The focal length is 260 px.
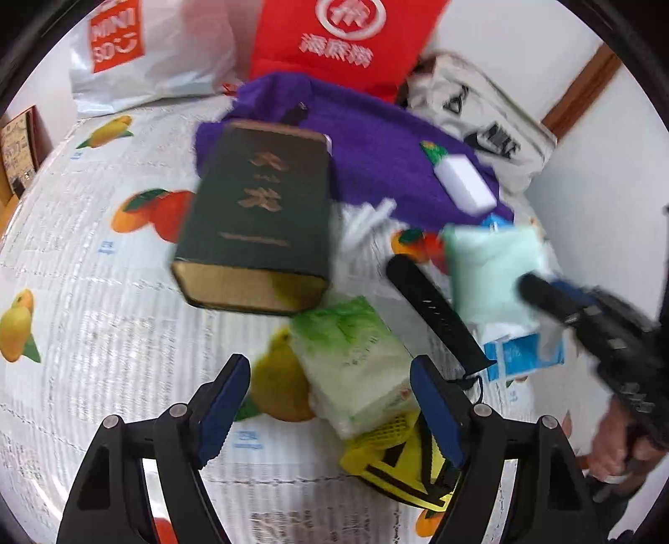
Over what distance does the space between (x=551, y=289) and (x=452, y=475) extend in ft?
0.45

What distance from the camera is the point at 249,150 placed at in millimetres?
134

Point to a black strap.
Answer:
(438, 317)

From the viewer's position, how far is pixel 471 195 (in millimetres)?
254

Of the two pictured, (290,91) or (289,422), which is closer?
(289,422)

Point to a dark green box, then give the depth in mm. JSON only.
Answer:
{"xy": [259, 217], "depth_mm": 116}

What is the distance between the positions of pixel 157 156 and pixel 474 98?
45.6 centimetres

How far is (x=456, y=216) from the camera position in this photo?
23.0 cm

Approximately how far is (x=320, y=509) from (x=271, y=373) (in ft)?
0.32

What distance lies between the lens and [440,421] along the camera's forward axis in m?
0.07

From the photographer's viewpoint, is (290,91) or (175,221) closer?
(175,221)

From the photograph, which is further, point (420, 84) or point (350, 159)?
point (420, 84)

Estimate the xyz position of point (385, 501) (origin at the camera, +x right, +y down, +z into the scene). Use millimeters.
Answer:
(38, 144, 129)

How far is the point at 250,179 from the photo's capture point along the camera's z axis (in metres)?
0.12

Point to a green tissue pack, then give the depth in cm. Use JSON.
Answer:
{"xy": [355, 368], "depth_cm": 12.6}

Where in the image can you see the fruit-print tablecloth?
(83,293)

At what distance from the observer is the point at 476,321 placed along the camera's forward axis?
134mm

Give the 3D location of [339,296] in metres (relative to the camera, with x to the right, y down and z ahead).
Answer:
(0.006, 0.004, 0.184)

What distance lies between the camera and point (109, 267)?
135mm

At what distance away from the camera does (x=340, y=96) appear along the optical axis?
0.947 ft

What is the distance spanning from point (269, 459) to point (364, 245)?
6.87 inches
